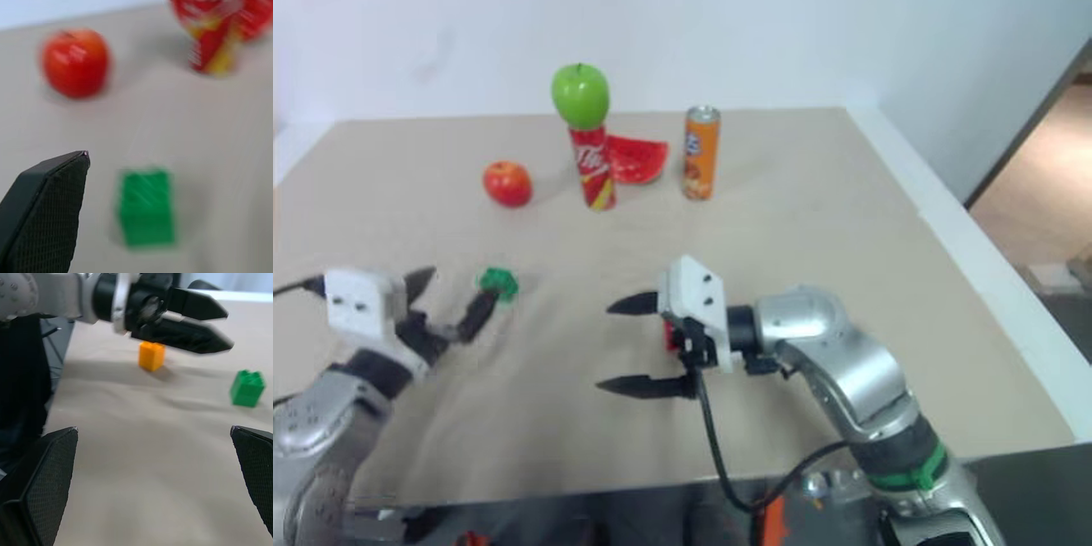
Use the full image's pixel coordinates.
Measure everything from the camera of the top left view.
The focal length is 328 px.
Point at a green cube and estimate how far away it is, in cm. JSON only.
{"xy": [148, 206], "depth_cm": 18.4}
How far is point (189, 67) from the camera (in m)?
0.405
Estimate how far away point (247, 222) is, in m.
0.214
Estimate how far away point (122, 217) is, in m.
0.181
